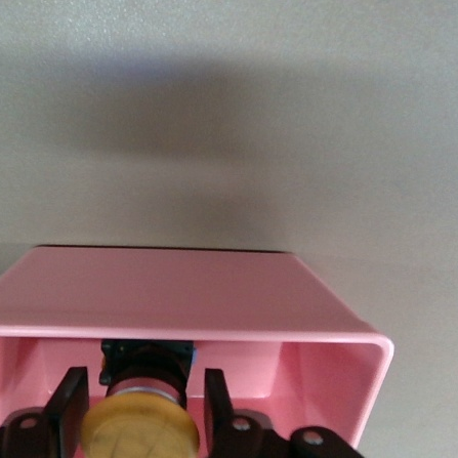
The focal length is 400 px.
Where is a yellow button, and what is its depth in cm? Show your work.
Position in the image: (138, 439)
Edges: (81, 440), (198, 440)
Size in pixels = 198 - 81 = 117 px
Physical size ~ 3.7 cm
Depth = focal length * physical size / size in pixels = 400 * 3.7 / 117 = 12.6 cm
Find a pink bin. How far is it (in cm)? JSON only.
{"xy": [302, 363], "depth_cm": 18.4}
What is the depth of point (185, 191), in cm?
17.3
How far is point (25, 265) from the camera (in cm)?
16.2
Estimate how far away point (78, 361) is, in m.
0.21
